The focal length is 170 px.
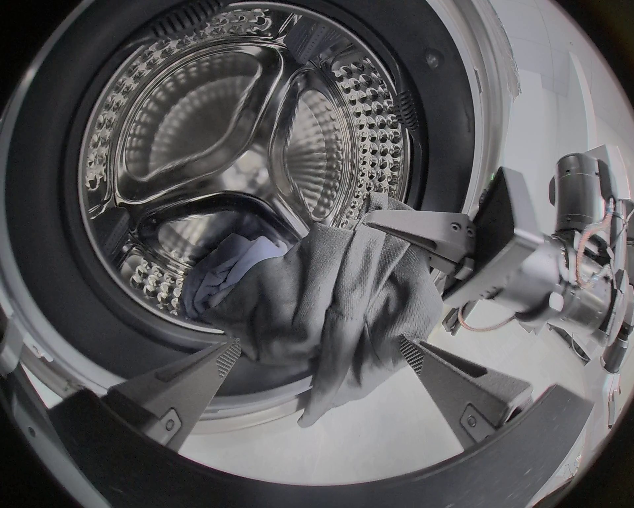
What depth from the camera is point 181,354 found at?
10.9 cm

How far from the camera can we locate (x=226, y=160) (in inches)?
9.68

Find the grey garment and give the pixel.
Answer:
[331,297]

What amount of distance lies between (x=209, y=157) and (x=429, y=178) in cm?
31.6

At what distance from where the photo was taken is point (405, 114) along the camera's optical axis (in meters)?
0.114

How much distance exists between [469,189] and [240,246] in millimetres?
330

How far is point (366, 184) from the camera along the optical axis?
36.7 cm

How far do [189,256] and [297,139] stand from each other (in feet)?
1.082

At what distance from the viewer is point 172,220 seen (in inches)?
10.40

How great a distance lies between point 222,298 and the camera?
21.0 cm

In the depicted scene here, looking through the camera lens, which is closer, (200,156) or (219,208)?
(200,156)

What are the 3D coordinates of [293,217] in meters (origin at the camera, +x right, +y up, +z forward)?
(-0.052, 0.080, 0.377)

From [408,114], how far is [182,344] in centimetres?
28.7

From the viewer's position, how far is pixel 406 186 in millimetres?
174

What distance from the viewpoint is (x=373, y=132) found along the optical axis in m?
0.285

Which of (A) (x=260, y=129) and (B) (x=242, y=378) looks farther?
(A) (x=260, y=129)

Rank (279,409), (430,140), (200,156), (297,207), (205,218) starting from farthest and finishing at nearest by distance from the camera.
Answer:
(297,207) → (205,218) → (200,156) → (279,409) → (430,140)

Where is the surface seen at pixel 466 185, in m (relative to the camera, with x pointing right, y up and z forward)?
(0.132, 0.060, 0.113)
